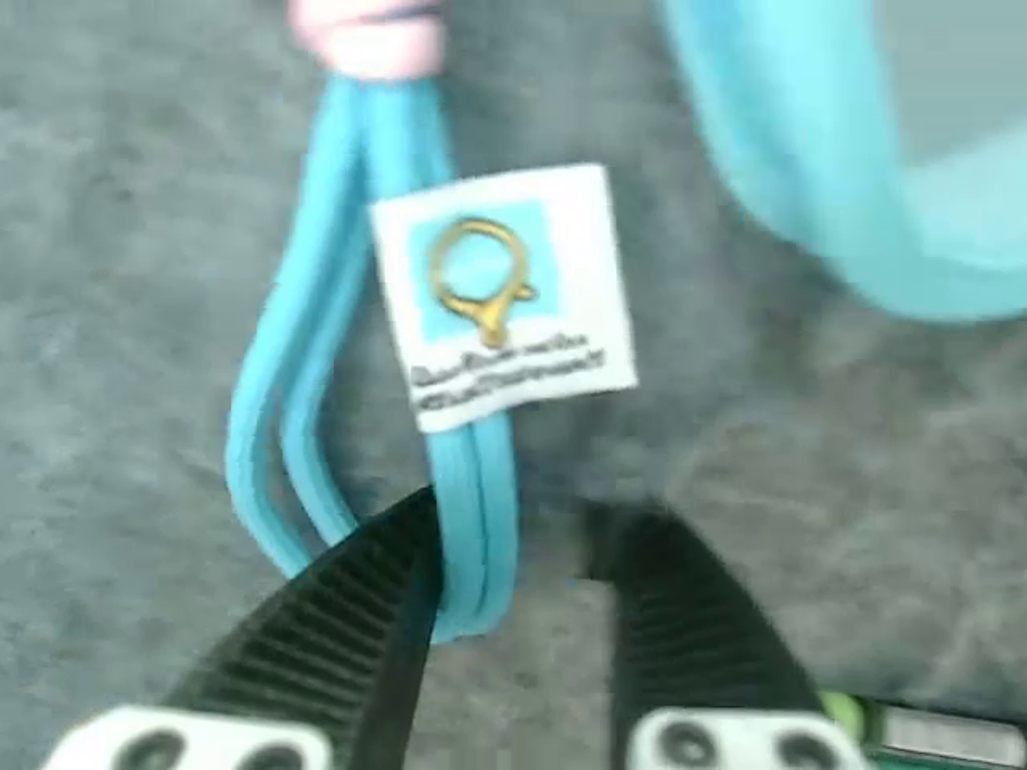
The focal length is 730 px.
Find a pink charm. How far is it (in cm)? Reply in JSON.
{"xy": [382, 48], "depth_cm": 8.4}
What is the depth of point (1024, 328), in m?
0.107
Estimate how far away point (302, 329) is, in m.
0.108
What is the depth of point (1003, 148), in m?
0.094
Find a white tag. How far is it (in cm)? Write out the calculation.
Pixel: (498, 265)
Endpoints: (481, 178), (532, 400)
Apparent size = √((532 - 481)² + (400 - 178)²) = 228 px
Actual size ≈ 3.1 cm
Distance from the camera = focal length × actual size / apparent size = 730 × 3.1 / 228 = 9.9 cm
